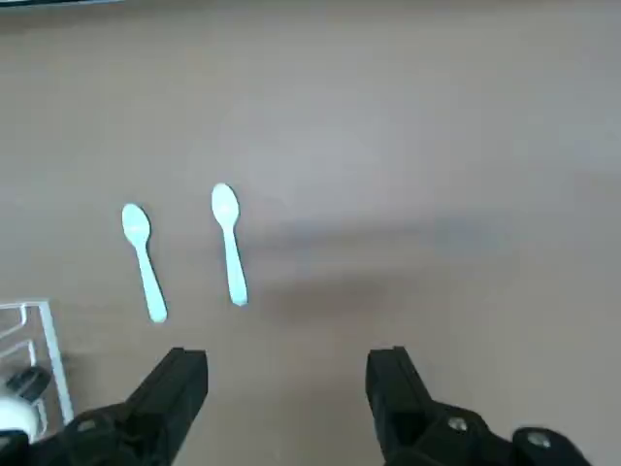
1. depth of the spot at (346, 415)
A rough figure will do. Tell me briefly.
From where the picture was taken, the spot at (346, 415) is about 52 cm away.
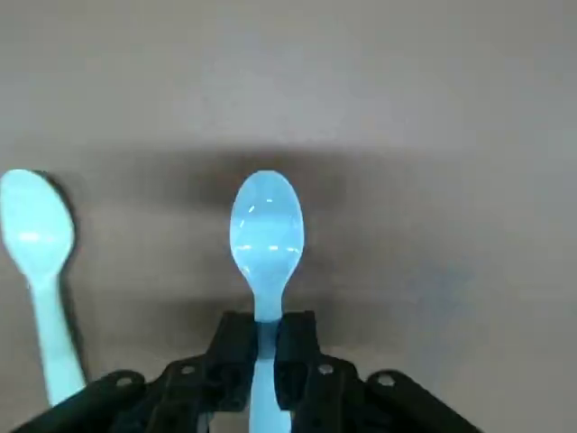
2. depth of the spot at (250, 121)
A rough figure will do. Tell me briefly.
From where the picture was taken, the spot at (250, 121) is about 17 cm away.
